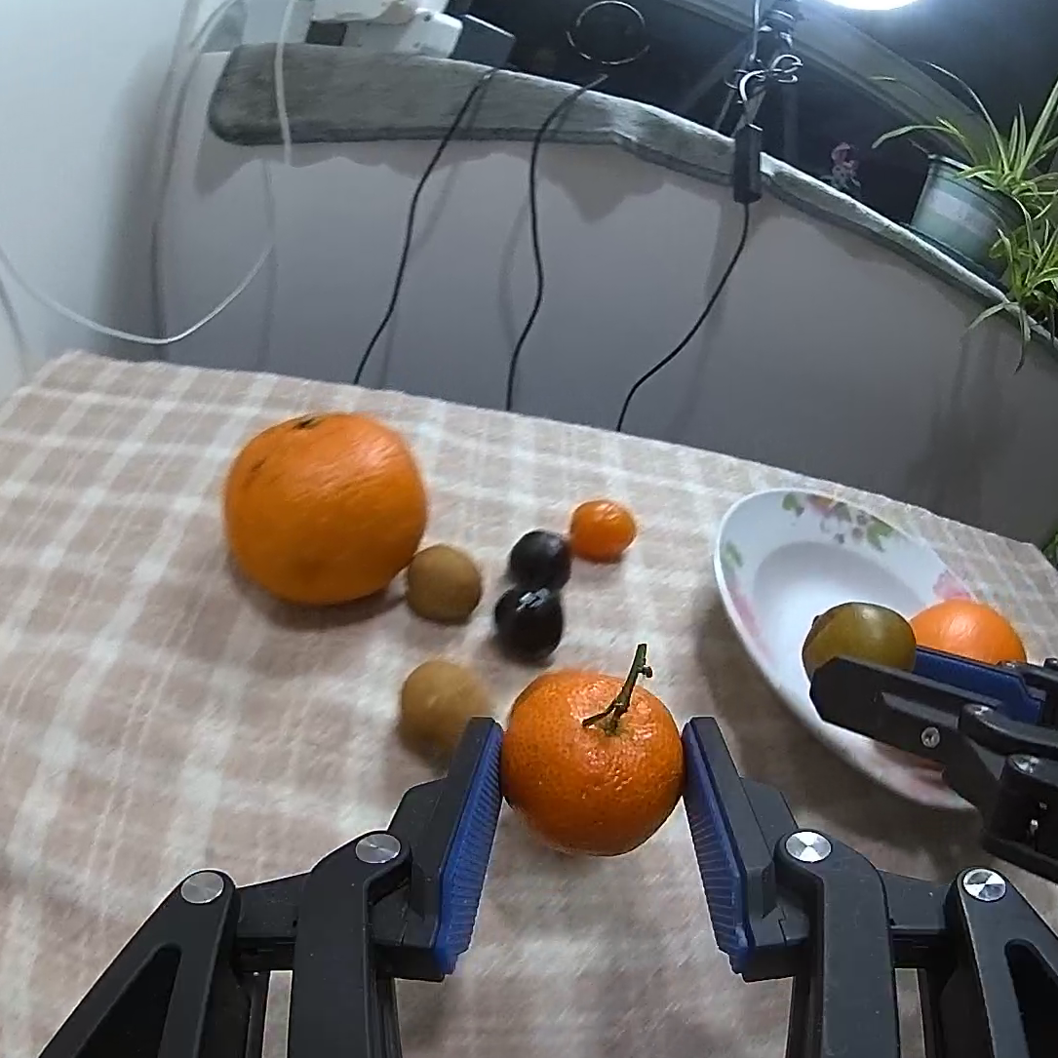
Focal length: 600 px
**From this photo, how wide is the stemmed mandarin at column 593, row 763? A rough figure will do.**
Somewhere near 36 mm.

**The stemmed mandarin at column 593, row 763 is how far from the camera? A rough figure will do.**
Close to 104 mm.

